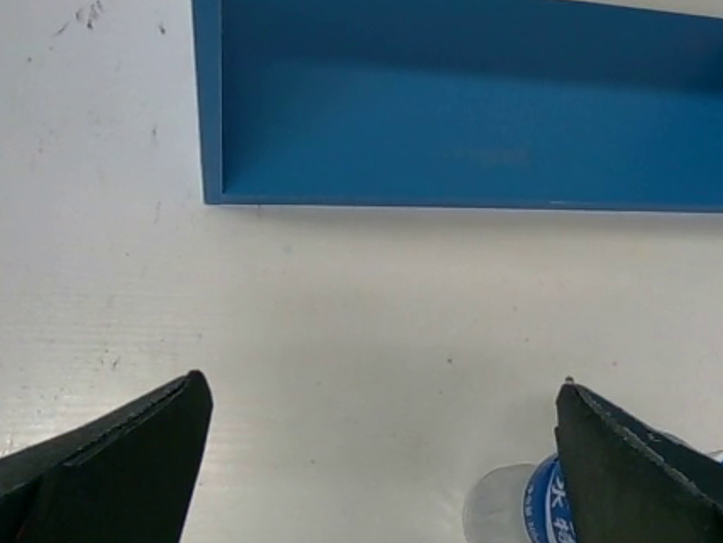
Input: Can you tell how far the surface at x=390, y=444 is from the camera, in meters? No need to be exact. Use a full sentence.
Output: The distance between the lens and the surface at x=390, y=444 is 0.40 meters.
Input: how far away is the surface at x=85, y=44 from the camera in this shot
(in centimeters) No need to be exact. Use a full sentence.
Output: From where the picture was taken, the surface at x=85, y=44 is about 47 centimeters away.
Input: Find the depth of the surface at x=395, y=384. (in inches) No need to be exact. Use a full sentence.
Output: Looking through the camera, the surface at x=395, y=384 is about 17 inches away.
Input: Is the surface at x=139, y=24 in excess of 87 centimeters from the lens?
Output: No
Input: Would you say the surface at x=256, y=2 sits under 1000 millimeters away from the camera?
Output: Yes
